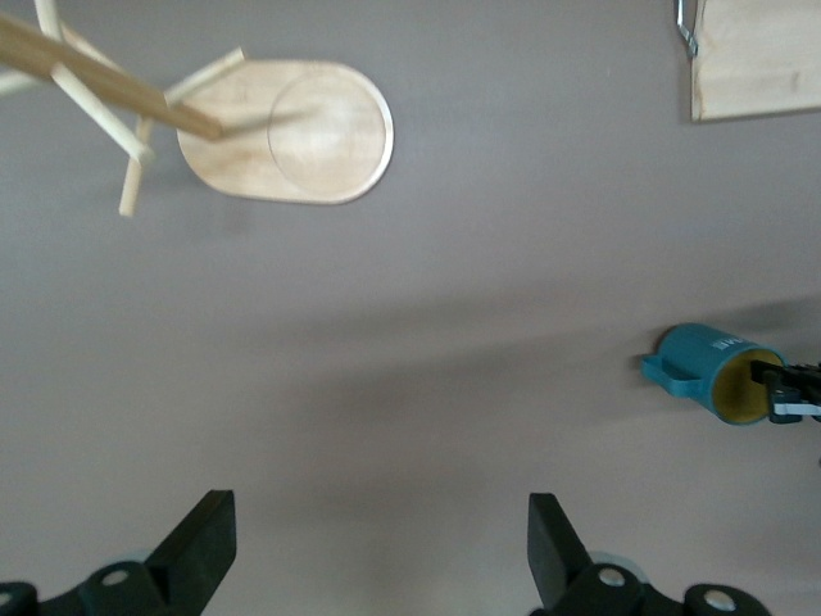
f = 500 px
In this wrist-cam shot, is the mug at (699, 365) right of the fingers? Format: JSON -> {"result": true}
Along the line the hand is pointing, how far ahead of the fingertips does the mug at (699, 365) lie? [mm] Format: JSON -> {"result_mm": 311}
